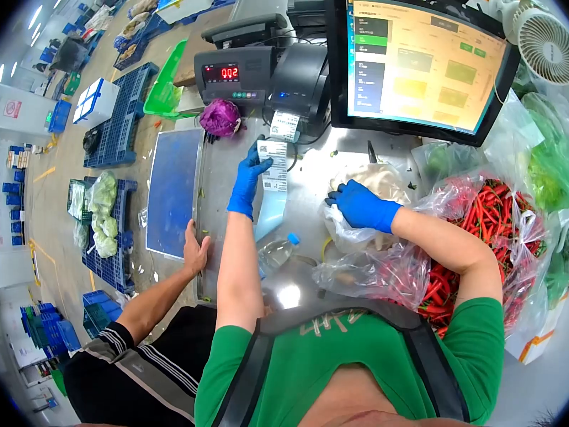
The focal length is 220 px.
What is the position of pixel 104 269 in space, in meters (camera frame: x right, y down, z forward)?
(-1.925, 0.601, 1.688)

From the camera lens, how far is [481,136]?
35.4 cm

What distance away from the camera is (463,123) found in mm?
347

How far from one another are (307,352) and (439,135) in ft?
1.816

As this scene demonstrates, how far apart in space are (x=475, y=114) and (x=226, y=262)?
2.105 feet

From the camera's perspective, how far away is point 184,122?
3.477 feet

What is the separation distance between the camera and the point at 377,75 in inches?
13.13

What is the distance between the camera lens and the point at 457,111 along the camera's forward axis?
1.087 ft

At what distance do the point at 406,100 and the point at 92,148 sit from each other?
10.367 ft

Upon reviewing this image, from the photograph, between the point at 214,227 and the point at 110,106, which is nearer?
the point at 214,227

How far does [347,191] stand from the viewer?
0.437 meters

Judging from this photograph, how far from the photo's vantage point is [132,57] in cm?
177.9

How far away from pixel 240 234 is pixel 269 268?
7.22 inches

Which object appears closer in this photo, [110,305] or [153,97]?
[153,97]

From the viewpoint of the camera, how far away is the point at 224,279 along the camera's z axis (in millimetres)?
396

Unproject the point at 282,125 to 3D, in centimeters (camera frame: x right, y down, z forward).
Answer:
(-0.6, -20.9, 49.3)

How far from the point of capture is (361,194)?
417 mm

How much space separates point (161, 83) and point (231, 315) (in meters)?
1.868

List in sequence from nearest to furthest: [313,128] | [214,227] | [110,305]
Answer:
[313,128], [214,227], [110,305]

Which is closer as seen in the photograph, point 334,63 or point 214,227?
point 334,63

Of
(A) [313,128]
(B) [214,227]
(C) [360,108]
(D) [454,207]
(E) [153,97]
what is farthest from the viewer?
(E) [153,97]

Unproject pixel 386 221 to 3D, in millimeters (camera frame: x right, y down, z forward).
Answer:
(178, 14, 352)

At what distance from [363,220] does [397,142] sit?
28.5 cm
